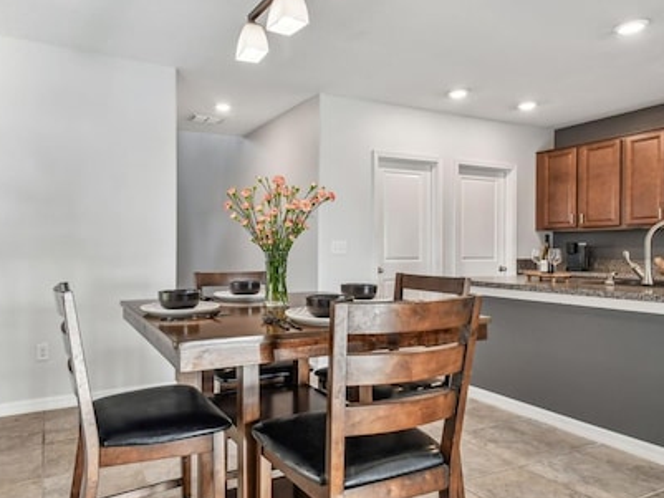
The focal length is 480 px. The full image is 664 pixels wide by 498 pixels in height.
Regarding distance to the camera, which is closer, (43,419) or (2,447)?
(2,447)

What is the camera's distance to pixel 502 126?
5319 mm

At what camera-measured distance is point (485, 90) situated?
425 cm

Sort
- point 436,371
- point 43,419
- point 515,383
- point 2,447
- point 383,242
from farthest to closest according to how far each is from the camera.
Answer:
point 383,242
point 515,383
point 43,419
point 2,447
point 436,371

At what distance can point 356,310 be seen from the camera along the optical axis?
43.0 inches

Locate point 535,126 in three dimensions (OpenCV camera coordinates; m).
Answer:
(2.18, -1.34, 5.56)

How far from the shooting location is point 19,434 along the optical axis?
2.54 meters

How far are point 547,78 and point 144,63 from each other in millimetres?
3109

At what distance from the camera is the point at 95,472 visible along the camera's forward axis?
3.94 ft

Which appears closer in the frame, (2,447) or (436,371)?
(436,371)

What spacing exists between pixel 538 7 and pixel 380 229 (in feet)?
7.44

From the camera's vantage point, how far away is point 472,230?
523cm

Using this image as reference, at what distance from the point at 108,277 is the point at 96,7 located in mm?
1699

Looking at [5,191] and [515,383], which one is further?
[515,383]

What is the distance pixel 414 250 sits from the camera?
4.86 meters

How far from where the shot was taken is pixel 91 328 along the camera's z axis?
121 inches

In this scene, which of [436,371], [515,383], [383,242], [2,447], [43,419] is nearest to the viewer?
[436,371]

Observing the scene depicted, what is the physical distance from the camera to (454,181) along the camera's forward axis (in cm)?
497

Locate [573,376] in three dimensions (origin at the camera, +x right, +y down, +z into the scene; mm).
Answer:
(1457, 784, 3170)

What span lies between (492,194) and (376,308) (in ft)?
15.1

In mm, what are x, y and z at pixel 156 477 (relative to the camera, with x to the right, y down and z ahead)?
(-854, 1106, 2208)

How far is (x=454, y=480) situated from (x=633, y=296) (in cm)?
180

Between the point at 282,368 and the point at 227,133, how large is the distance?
3946 mm
